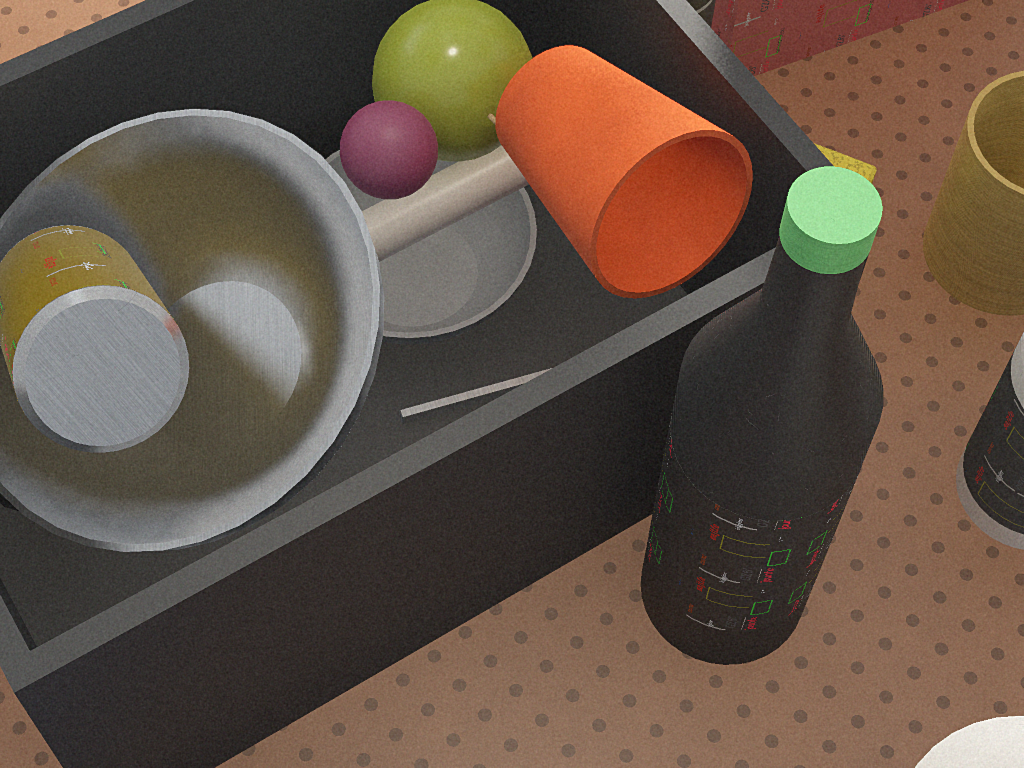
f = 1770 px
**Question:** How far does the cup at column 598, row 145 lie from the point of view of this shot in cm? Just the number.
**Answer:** 71.4

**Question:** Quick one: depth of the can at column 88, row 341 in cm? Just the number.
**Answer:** 66.6

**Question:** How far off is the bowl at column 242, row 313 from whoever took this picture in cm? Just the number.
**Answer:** 78.9

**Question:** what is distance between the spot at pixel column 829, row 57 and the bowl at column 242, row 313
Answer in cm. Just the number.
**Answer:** 38.2

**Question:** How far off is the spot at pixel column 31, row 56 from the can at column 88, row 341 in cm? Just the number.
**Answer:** 15.8

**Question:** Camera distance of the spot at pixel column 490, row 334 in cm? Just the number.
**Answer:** 88.4

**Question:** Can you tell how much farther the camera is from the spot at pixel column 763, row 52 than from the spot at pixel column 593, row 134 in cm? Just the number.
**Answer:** 23.8

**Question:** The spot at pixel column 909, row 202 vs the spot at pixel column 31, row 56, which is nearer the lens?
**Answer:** spot at pixel column 31, row 56

